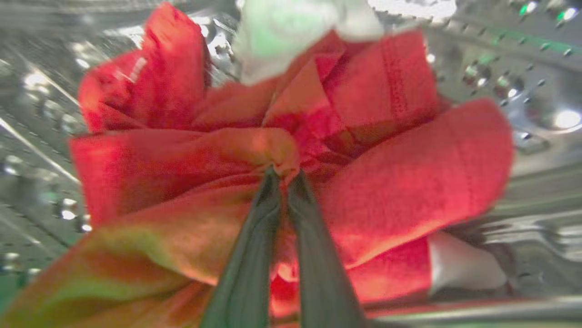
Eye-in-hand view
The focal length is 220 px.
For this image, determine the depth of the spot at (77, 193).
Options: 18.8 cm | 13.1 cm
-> 18.8 cm
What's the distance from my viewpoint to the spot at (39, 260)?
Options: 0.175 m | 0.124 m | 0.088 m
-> 0.175 m
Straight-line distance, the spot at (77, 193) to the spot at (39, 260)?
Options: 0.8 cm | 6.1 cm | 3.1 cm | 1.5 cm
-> 6.1 cm
